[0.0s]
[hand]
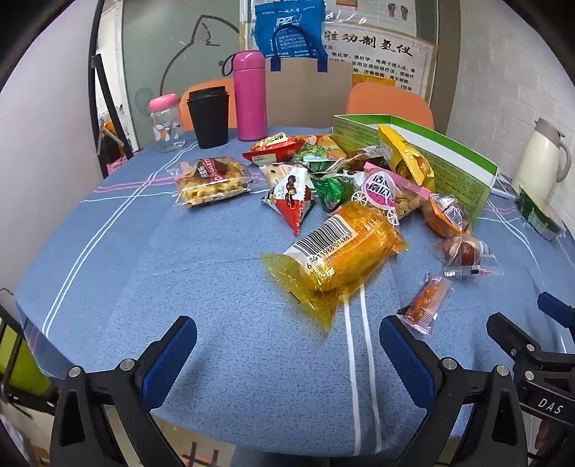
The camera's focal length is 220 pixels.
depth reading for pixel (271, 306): 15.8 centimetres
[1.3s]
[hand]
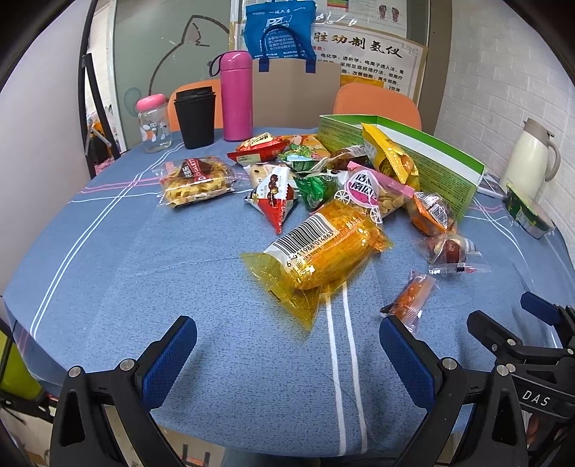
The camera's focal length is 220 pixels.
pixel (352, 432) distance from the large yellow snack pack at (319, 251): 11.9 centimetres
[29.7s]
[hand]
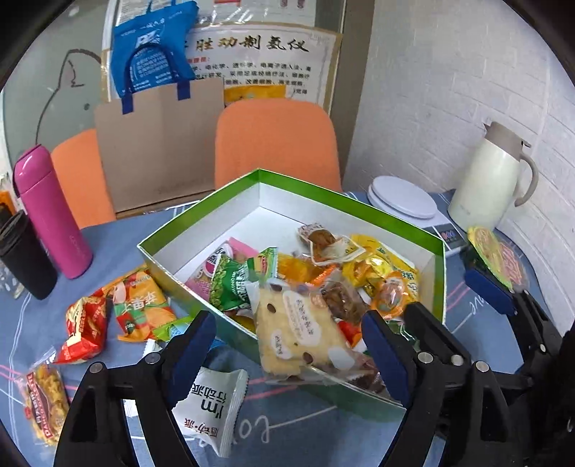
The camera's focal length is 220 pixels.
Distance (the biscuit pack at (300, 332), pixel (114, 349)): 20.3 centimetres
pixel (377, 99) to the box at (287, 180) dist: 74.6 centimetres
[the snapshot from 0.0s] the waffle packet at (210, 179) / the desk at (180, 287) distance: 13.3 centimetres
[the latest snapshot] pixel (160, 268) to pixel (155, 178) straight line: 57.5 centimetres
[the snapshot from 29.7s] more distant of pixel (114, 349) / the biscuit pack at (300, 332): Pixel (114, 349)
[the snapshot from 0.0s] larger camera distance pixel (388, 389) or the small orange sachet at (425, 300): The small orange sachet at (425, 300)
